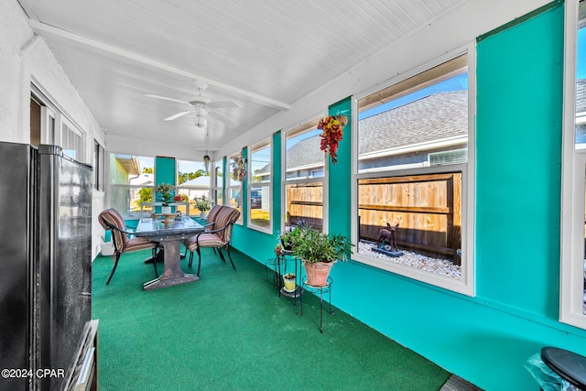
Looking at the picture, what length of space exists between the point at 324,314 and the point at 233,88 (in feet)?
8.81

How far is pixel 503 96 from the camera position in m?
1.34

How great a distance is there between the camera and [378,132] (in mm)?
2117

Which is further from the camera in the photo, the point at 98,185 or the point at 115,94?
the point at 98,185

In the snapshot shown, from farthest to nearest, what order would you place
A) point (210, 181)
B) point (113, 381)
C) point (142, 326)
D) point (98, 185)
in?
point (210, 181)
point (98, 185)
point (142, 326)
point (113, 381)

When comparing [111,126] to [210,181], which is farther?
[210,181]

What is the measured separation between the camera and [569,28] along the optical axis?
3.70ft

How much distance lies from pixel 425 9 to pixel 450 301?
2.01 meters

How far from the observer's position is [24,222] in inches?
26.3

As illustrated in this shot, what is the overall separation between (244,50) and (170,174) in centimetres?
479

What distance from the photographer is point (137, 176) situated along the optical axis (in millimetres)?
5527

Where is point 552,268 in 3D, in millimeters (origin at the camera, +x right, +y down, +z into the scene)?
(1343, 379, 1176)

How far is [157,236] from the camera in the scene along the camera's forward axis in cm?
296

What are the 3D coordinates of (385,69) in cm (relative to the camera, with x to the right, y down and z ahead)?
(80, -110, 198)

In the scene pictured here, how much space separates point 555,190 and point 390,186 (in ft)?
3.17

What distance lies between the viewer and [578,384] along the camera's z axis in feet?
2.92

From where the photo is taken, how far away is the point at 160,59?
213cm

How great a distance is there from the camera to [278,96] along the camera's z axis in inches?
117

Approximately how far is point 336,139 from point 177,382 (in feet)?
7.17

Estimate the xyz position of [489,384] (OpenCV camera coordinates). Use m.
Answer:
(1.19, 1.15, 1.38)

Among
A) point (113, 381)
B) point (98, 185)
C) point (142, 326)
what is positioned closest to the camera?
point (113, 381)

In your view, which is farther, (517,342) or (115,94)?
(115,94)

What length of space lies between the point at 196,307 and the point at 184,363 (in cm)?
83
